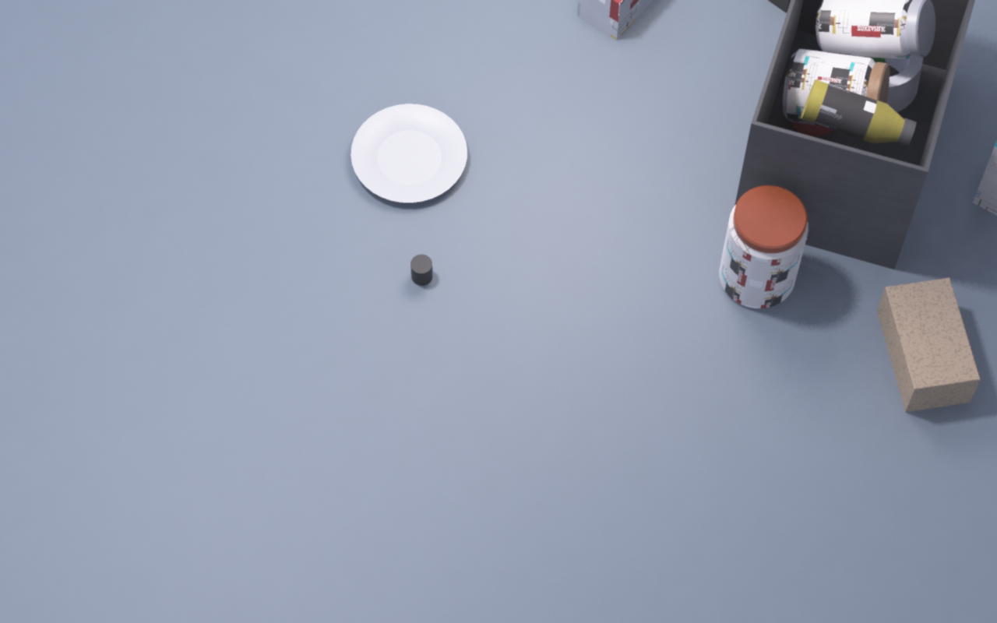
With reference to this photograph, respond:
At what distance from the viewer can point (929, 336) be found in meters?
2.482

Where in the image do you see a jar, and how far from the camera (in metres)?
(876,27), 2.524 metres

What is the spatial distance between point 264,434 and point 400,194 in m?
0.344

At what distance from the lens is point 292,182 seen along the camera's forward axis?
2.642m

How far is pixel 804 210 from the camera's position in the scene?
96.99 inches

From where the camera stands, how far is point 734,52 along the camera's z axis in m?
2.736

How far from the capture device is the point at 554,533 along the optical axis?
2432 mm

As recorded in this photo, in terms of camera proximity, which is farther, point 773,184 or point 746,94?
point 746,94

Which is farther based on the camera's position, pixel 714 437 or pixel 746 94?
pixel 746 94

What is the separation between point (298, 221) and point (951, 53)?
82.4cm

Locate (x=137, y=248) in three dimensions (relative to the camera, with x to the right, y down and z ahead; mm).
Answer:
(-427, -74, 2598)

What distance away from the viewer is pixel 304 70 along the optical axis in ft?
8.919

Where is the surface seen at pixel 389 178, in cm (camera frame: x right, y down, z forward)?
(-13.1, -16.0, 264.1)

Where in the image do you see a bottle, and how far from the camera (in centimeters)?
(856, 115), 245.7 centimeters

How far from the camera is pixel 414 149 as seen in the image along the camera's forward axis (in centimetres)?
266.1

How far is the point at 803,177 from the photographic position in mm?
2486

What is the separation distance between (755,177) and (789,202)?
65 millimetres

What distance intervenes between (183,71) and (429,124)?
0.318m
